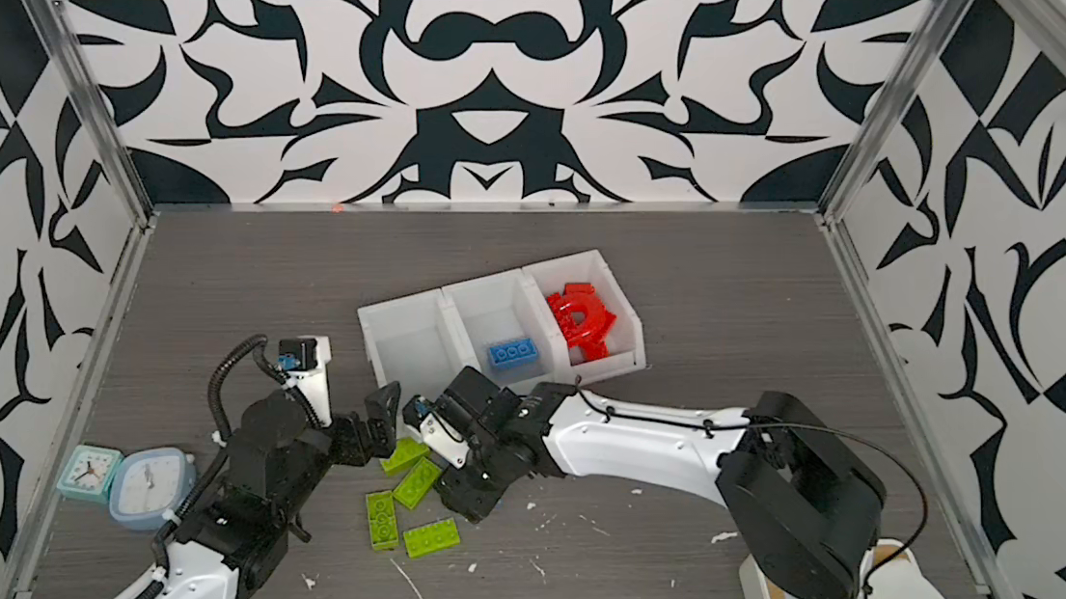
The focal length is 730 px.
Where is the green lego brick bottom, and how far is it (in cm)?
(437, 537), 87.9 cm
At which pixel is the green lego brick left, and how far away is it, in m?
(382, 510), 0.891 m
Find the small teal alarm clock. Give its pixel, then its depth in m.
(90, 475), 0.912 m
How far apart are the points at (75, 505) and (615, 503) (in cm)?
67.2
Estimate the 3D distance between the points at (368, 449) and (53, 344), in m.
0.56
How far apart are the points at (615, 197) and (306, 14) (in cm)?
60.2
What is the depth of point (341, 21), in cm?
102.0
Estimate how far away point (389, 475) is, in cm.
92.7
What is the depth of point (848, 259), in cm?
124.5
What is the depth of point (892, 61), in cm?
107.7
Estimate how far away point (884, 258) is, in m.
1.16
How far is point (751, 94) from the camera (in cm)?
112.7
